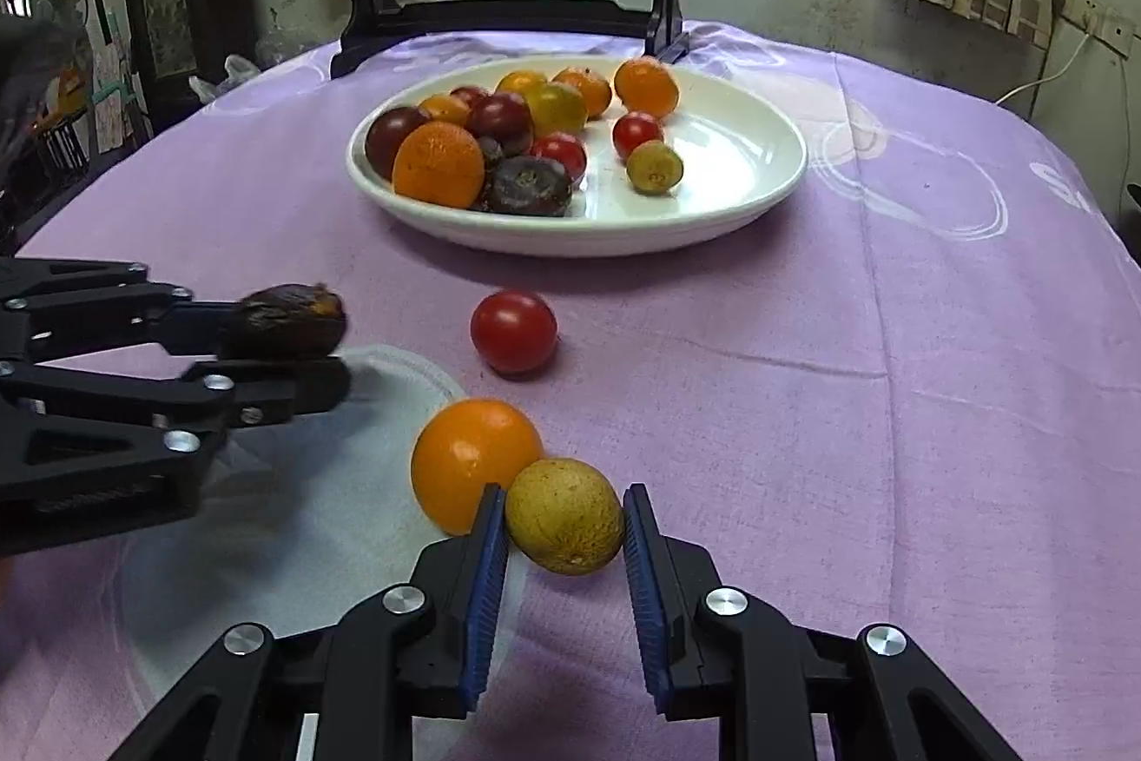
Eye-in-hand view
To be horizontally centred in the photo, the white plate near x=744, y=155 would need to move left.
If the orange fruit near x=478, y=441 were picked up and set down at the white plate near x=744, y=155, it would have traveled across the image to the right.
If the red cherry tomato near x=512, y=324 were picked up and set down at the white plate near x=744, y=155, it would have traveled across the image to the right.
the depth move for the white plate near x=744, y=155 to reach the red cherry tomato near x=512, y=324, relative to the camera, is closer
